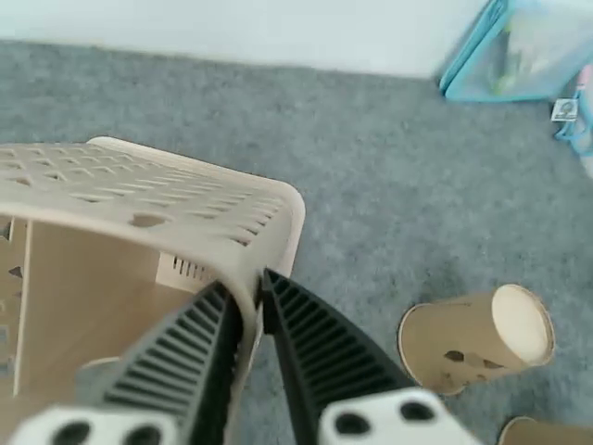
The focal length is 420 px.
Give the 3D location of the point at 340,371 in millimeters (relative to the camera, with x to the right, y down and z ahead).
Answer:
(11, 33, 92)

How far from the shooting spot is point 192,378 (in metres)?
0.09

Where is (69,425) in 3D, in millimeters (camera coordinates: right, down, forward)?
(-37, 35, 71)

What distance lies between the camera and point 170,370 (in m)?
0.09

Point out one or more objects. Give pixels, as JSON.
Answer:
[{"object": "light blue container", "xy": [519, 51]}]

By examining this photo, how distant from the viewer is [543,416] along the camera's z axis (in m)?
0.39

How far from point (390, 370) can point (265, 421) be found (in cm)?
24.8

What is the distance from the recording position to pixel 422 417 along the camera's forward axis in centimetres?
7.7

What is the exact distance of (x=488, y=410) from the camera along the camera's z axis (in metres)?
0.38

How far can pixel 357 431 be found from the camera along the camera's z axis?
0.244 ft

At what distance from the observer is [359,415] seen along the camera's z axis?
7.5cm

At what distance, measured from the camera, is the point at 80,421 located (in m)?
0.07
